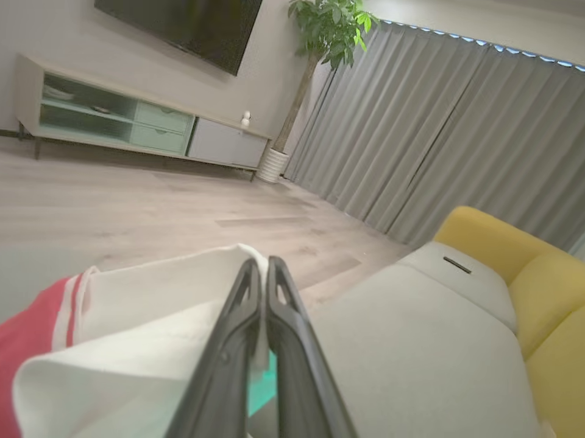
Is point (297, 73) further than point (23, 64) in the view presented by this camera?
Yes

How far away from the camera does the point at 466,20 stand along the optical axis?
10.337ft

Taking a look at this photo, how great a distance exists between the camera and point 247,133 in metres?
2.75

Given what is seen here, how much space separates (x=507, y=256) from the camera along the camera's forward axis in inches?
88.84

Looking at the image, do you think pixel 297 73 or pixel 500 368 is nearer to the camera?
pixel 500 368

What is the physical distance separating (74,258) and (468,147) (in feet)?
11.52

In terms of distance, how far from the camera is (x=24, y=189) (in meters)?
1.26

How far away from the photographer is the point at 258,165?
10.239 feet

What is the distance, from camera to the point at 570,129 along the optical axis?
2803mm

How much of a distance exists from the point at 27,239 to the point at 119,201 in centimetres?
60.5

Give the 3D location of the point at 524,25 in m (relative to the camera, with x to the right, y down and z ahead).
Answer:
(2.061, -1.719, 2.912)

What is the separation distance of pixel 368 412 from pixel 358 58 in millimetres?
3995

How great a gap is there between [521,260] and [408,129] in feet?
5.95

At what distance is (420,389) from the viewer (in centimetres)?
57.9

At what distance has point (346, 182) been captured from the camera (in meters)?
3.82

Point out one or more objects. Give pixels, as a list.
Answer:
- garment (144, 316)

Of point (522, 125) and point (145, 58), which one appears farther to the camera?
point (522, 125)

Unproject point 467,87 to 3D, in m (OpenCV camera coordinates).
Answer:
(1.701, -1.283, 3.189)
